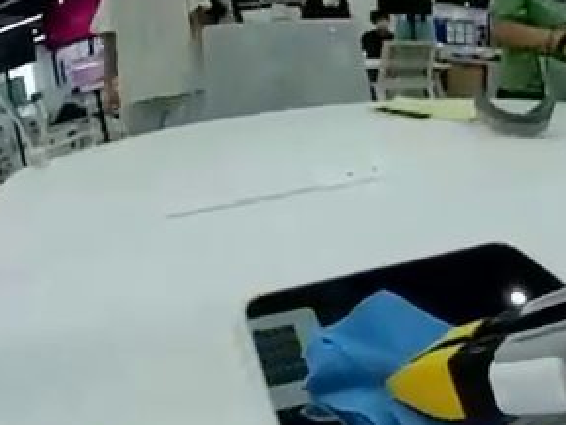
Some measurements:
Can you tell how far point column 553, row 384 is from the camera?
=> 9.8 cm
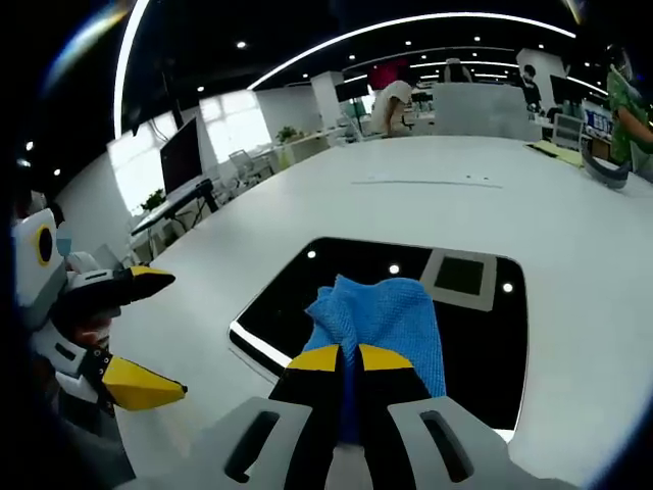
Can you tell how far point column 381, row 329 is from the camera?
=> 11.8 cm
